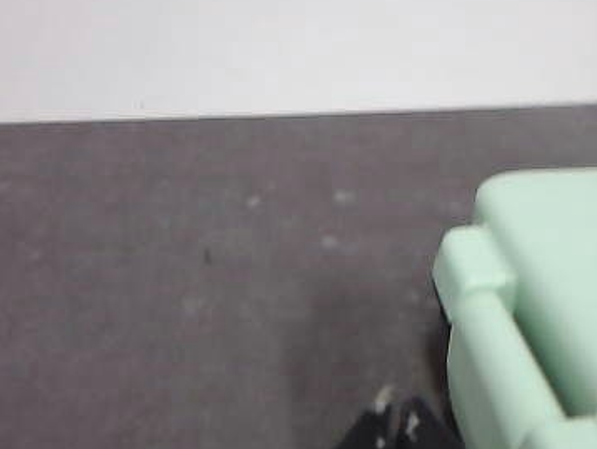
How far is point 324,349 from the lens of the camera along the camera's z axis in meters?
0.375

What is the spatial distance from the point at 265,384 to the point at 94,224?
213 millimetres

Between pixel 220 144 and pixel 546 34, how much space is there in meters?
0.325

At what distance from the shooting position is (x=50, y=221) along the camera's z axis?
52.2 centimetres

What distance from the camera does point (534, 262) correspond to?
27.6cm

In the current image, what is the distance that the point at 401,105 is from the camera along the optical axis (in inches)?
28.51

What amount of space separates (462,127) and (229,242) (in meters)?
0.283

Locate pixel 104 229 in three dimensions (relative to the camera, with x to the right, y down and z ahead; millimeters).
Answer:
(-123, 3, 506)

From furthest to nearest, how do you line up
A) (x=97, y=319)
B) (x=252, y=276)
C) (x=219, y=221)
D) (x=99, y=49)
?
(x=99, y=49)
(x=219, y=221)
(x=252, y=276)
(x=97, y=319)

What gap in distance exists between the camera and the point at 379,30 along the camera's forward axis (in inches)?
27.21

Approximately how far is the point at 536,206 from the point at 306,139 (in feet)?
1.162

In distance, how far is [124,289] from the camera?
43.7 cm

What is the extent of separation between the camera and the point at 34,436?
330 millimetres

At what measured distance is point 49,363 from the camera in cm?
37.7

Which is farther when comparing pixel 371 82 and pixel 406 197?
pixel 371 82

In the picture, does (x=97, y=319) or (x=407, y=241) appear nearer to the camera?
(x=97, y=319)

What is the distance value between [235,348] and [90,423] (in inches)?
2.98

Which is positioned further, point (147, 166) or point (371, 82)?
point (371, 82)

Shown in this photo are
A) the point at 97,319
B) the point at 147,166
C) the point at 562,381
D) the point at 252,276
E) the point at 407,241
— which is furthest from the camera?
the point at 147,166

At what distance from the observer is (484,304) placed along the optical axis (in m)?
0.272

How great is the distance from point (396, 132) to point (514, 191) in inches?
13.20

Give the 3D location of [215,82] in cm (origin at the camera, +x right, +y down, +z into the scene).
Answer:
(-7.3, -12.7, 70.0)

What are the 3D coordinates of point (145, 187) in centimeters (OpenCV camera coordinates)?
(-10.9, -2.6, 56.8)
